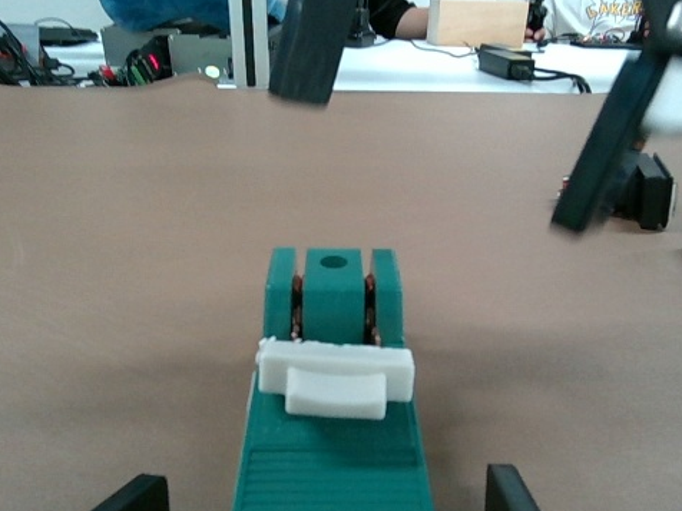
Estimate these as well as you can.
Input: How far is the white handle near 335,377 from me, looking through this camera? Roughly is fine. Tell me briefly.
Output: Depth: 13 centimeters.
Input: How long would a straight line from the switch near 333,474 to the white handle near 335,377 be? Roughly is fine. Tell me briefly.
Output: Close to 2 centimeters.
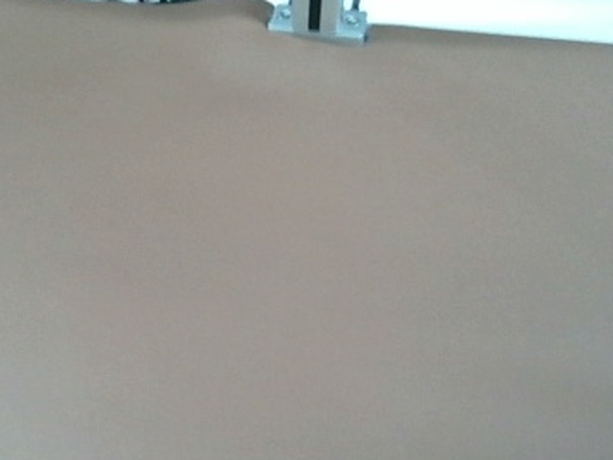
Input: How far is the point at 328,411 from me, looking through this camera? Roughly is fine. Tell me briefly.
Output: Depth: 34 centimeters.
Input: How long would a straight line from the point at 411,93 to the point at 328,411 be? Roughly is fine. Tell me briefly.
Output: Close to 29 centimeters.
